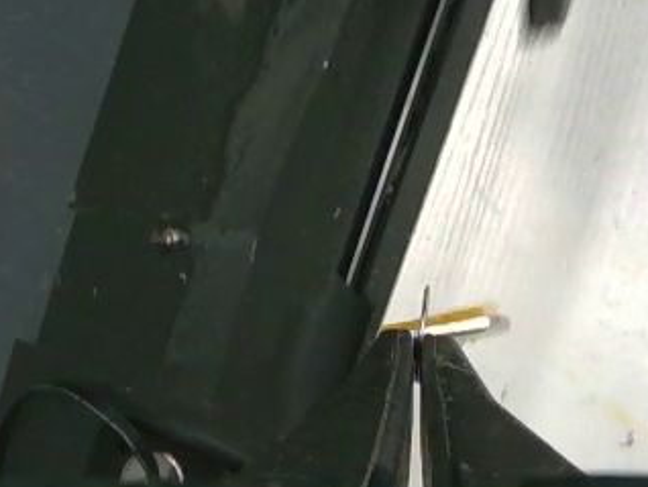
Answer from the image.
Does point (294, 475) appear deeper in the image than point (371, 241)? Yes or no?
No.
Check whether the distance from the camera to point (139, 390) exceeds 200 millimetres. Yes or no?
Yes.
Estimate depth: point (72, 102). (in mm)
389
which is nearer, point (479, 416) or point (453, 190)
point (479, 416)
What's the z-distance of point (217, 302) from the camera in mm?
355
